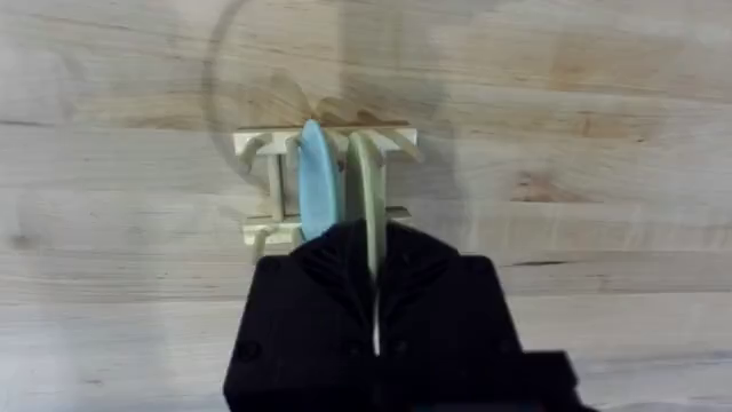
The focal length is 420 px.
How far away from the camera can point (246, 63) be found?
0.278 metres

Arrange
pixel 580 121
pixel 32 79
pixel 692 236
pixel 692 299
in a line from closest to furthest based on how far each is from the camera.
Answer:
1. pixel 32 79
2. pixel 580 121
3. pixel 692 236
4. pixel 692 299

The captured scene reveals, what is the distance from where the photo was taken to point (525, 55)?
306 mm

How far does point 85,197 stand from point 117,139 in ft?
0.162

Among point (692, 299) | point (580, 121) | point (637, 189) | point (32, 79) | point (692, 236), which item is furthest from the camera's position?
point (692, 299)

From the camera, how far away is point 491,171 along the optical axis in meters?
0.334

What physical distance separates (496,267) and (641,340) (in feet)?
0.642

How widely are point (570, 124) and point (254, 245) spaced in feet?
0.864

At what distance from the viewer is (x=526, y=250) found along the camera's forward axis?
14.37 inches

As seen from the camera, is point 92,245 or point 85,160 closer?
point 85,160

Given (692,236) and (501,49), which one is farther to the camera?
(692,236)

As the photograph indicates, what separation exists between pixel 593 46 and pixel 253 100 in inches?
9.90

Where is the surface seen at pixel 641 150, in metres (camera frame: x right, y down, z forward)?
(0.225, -0.041, 0.349)

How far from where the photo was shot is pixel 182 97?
0.279m

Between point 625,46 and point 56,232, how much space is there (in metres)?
0.438

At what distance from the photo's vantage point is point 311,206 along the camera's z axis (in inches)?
10.27

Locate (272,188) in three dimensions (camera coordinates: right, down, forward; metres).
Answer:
(-0.071, -0.008, 0.301)

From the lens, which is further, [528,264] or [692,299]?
[692,299]

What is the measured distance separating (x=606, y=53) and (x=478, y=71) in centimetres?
10.2

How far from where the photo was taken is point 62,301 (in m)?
0.314

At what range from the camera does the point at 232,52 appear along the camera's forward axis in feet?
0.899

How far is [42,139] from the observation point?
274 mm

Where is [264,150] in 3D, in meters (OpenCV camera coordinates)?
(-0.072, -0.033, 0.283)
